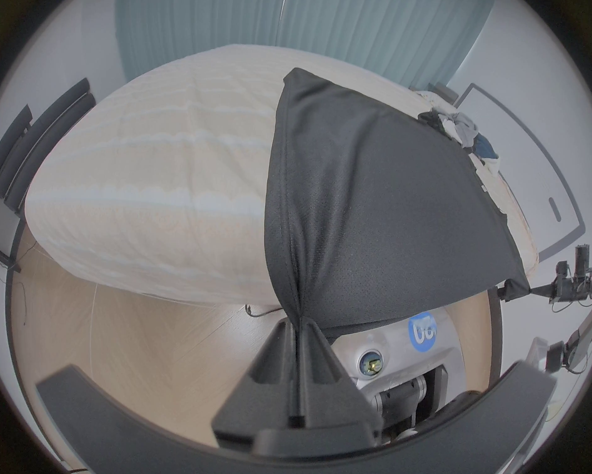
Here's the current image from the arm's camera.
Prompt: Report the depth value at the surface at (298, 96).
Response: approx. 18.8cm

Prompt: Which sits further from the lens, the surface at (205, 228) or the surface at (214, 127)?
Response: the surface at (214, 127)

Prompt: Using depth, how far is the surface at (369, 115) from the surface at (205, 228)?
Response: approx. 28.1cm

Prompt: Report the depth value at the surface at (147, 231).
Response: approx. 10.2cm

Prompt: Let me check the distance from the surface at (147, 231) to the surface at (298, 96).
Response: approx. 24.8cm

Prompt: what is the distance from camera to the surface at (347, 347) minus the distance to the surface at (369, 115)
Response: approx. 3.4cm

